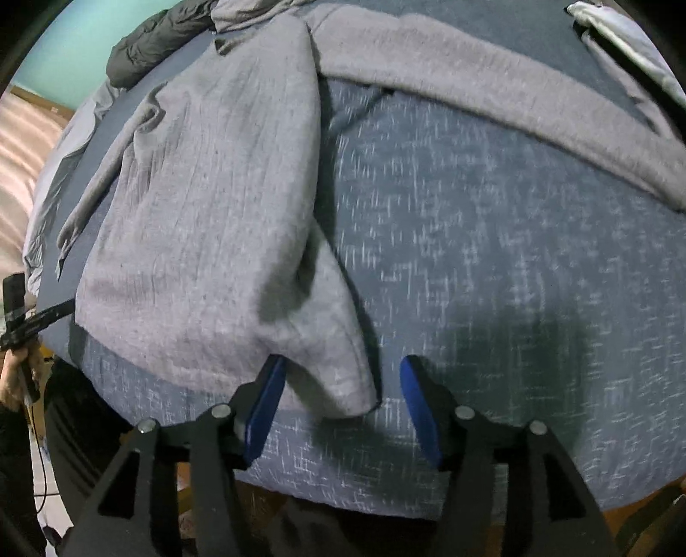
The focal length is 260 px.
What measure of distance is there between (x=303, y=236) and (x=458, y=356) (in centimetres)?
10.4

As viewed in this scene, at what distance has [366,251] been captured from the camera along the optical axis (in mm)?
151

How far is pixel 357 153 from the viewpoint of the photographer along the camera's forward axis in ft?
0.576

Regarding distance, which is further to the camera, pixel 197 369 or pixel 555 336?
pixel 197 369

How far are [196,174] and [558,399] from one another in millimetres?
325

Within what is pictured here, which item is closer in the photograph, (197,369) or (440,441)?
(440,441)

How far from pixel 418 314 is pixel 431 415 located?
0.204 feet

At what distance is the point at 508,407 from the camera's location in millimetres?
100

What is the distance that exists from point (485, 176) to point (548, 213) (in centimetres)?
4.6

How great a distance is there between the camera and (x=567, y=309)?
0.329 feet

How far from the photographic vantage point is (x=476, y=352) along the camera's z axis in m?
0.115

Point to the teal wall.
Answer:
(86,34)

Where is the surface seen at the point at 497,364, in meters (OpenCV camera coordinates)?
(0.075, 0.033, 0.109)

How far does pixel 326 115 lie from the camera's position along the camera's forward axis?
19.5 cm

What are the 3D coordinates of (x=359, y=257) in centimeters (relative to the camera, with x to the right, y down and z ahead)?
(0.9, -2.2, 15.2)

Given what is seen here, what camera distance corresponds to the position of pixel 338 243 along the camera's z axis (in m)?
0.159

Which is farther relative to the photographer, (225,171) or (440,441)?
(225,171)

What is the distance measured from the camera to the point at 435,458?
66 mm
